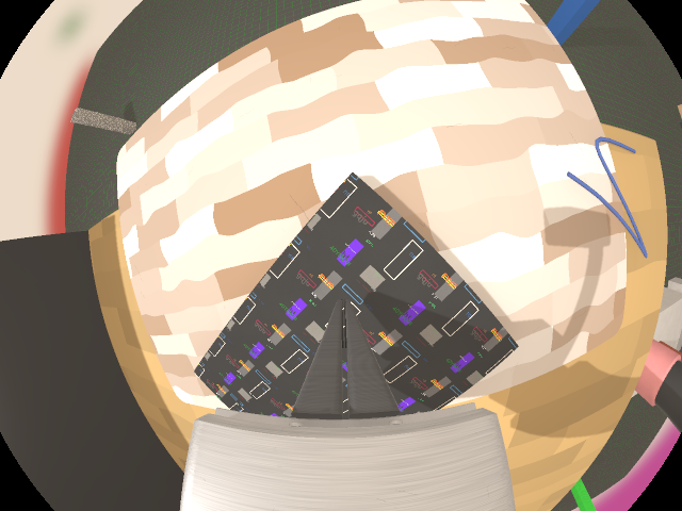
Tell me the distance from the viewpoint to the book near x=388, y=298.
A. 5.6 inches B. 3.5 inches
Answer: A. 5.6 inches
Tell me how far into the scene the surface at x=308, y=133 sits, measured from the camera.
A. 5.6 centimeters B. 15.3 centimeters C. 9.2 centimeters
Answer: B. 15.3 centimeters
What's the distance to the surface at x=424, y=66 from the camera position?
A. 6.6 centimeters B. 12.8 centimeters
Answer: B. 12.8 centimeters
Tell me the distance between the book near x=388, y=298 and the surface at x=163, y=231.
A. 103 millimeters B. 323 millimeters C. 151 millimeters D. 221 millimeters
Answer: D. 221 millimeters
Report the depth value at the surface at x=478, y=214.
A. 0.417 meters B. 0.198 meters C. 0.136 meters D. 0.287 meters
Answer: C. 0.136 meters
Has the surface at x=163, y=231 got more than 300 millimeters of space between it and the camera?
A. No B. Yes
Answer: A. No
